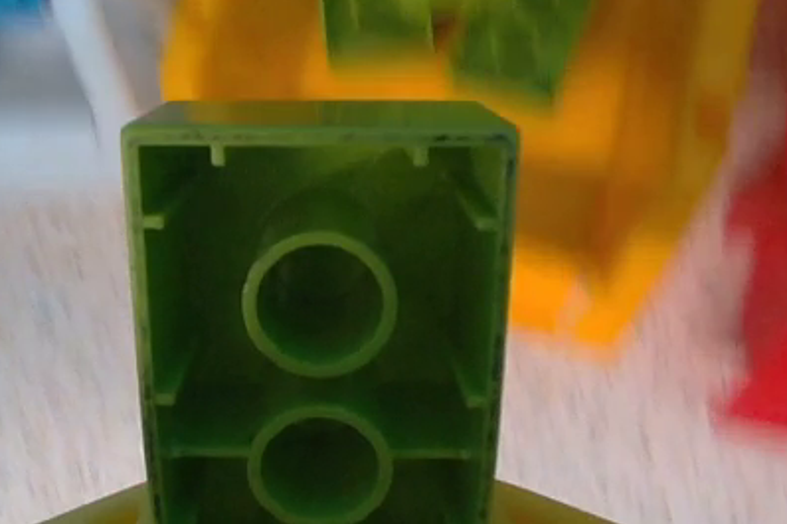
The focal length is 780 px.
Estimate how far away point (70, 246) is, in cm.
26.5
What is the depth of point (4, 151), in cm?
22.3
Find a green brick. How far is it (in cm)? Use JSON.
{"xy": [295, 465], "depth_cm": 7.5}
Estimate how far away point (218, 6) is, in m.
0.176
